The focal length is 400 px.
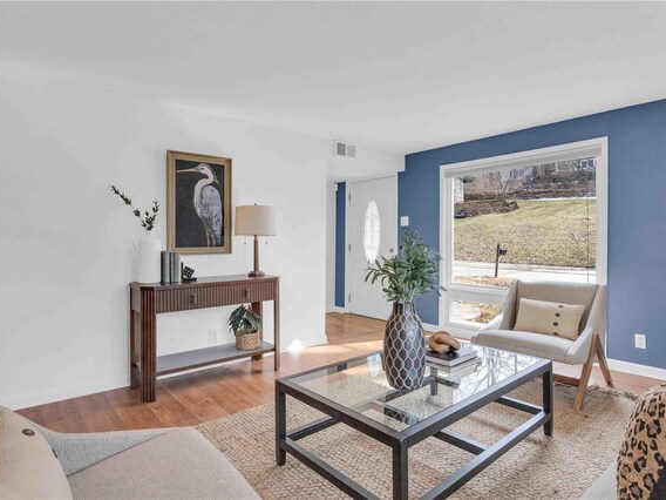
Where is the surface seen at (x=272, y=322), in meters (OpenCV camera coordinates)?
(-0.60, 0.71, 3.98)

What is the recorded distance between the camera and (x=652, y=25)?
6.94ft

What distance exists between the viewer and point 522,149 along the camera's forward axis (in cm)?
413

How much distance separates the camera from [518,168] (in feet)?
14.0

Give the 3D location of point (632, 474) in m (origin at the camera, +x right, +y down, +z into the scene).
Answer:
(0.70, 0.52, 0.95)

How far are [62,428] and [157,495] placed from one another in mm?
1766

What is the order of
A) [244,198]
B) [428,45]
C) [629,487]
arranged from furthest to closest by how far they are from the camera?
[244,198] → [428,45] → [629,487]

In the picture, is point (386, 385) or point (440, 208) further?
point (440, 208)

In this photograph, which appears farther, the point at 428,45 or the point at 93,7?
the point at 428,45

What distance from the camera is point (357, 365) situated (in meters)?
2.29

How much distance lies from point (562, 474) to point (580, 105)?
286 cm

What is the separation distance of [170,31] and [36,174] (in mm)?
1434

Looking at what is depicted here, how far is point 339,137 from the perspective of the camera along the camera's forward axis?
4.35m

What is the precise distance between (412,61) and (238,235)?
6.52ft

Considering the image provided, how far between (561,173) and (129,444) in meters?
4.13

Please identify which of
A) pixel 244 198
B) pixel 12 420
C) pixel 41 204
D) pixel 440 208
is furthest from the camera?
pixel 440 208

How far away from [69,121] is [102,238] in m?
0.85

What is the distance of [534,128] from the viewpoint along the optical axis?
4038mm

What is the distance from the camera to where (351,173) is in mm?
5280

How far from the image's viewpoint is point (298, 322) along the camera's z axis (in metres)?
4.18

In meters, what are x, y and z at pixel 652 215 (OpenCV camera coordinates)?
(2.62, -0.28, 3.33)

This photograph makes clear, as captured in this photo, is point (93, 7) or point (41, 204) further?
point (41, 204)

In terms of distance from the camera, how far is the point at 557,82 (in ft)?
9.45
